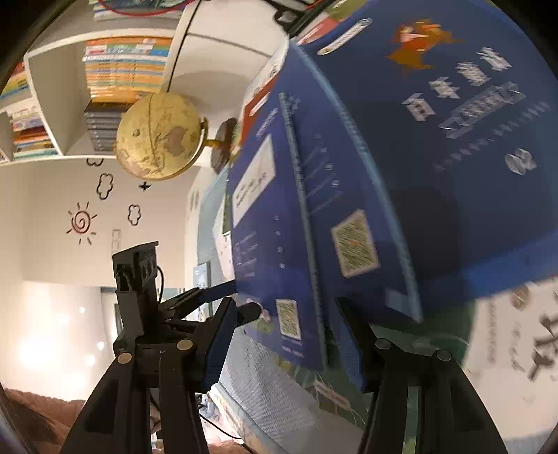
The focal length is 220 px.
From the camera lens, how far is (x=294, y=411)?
0.165 m

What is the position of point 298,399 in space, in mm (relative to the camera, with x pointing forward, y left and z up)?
(162, -15, -140)

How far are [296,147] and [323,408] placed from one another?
19.6 cm

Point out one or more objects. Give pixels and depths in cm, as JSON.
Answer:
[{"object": "globe", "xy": [159, 136], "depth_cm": 30.1}]

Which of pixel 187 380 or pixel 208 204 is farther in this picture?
pixel 208 204

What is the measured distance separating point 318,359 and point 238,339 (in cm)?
19.6

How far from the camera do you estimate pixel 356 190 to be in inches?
3.81

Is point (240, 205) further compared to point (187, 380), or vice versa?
point (240, 205)

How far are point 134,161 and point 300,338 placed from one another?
15.98 inches

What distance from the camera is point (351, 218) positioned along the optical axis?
0.100m

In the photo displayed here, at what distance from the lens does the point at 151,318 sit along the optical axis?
0.189 m

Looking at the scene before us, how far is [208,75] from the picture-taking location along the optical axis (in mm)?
323

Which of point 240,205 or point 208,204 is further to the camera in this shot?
point 208,204

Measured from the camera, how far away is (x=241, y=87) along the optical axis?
0.371 metres

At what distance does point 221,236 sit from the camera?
0.359m

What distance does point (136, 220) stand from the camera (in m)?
1.498

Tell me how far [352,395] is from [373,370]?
0.246 feet

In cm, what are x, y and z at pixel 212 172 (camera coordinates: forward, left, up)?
(53.0, 18.4, 20.0)
